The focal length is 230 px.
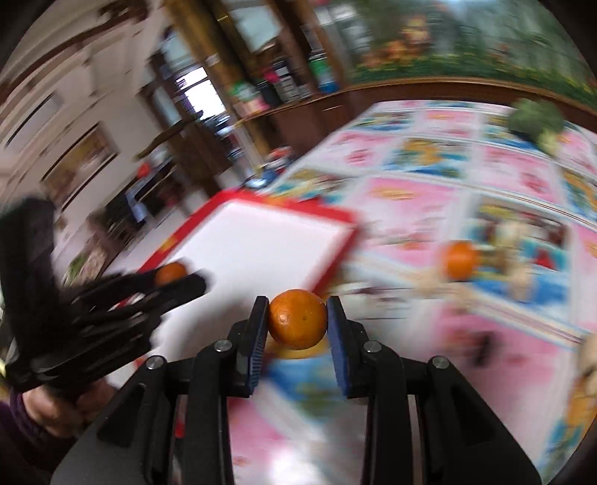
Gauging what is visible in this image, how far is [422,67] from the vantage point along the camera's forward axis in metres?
0.780

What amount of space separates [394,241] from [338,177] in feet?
0.528

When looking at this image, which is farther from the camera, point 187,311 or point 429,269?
point 187,311

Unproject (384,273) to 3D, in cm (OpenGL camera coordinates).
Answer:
(7.5, -2.4, -18.5)

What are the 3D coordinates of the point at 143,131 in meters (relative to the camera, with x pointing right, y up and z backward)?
(-3.132, 2.347, -3.505)

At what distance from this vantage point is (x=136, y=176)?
10.928 feet

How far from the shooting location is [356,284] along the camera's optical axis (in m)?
0.190

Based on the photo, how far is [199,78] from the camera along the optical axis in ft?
11.692

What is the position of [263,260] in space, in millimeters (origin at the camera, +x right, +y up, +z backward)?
(-36, -16, -248)

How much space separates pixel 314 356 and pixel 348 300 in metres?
0.053

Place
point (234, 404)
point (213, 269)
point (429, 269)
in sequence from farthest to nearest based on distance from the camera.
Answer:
point (213, 269), point (429, 269), point (234, 404)

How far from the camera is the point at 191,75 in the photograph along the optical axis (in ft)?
11.325

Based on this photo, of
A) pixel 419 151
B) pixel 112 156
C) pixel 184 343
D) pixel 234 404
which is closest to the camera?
pixel 234 404

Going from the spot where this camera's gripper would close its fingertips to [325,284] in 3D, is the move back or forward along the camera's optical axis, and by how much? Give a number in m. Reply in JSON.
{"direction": "forward", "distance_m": 0.062}

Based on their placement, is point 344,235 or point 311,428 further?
point 344,235

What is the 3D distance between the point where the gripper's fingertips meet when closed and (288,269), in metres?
0.097

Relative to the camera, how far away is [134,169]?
359.6 centimetres

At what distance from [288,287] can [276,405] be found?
0.107 m

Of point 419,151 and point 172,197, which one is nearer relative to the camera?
point 419,151

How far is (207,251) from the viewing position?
301mm

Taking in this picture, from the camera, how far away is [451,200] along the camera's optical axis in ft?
0.673

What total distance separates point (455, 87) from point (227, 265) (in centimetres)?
124.5

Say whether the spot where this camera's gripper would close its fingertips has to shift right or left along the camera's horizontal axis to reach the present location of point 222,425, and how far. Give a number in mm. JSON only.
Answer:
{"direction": "left", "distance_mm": 21}

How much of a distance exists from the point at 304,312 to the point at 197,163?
1153 millimetres

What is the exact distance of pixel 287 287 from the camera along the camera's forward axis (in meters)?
0.209

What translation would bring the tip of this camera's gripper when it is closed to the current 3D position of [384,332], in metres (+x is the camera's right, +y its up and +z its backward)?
(0.063, -0.026, -0.020)

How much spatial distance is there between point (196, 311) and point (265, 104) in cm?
170.3
